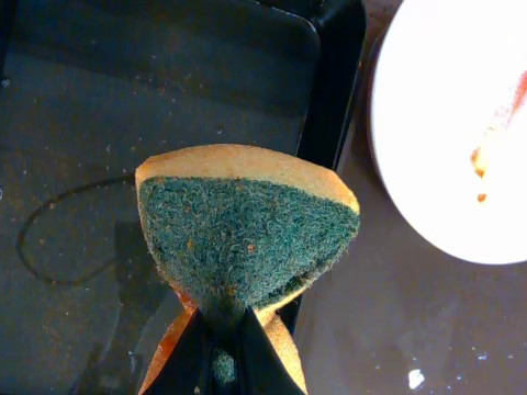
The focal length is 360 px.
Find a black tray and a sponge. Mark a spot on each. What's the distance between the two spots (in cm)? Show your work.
Black tray: at (58, 88), depth: about 18.8 cm
Sponge: at (249, 212), depth: about 8.4 cm
Offset across the image: about 11.3 cm
Depth offset = 18.8 - 8.4 = 10.4 cm
Distance = sqrt(offset across the image^2 + depth offset^2) = sqrt(11.3^2 + 10.4^2) = 15.4 cm
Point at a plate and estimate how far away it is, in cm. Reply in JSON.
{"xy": [461, 45], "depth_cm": 20.9}
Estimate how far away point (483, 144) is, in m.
0.223
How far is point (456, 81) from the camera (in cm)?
21.3
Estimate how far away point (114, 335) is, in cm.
19.9
